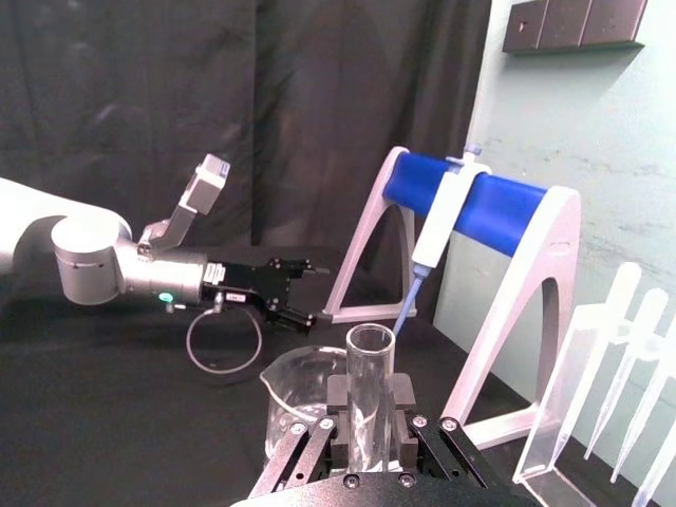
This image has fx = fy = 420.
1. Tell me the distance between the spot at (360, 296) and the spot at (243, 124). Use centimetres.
40.7 centimetres
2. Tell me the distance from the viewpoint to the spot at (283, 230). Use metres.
0.961 metres
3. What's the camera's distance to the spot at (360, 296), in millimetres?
756 millimetres
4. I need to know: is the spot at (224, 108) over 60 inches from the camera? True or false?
false
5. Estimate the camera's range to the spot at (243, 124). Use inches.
32.1 inches
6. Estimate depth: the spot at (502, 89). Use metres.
0.890 metres
